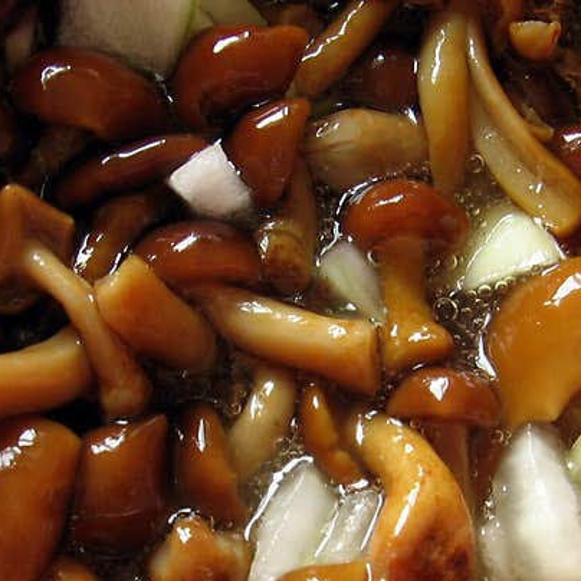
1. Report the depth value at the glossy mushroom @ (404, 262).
roughly 9.7 inches
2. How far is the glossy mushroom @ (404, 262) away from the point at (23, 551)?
roughly 2.2 inches
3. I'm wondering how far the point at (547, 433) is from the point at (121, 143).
roughly 2.3 inches
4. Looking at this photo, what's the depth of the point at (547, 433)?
roughly 9.6 inches
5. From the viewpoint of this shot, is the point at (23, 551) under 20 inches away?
yes
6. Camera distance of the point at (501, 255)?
roughly 9.9 inches
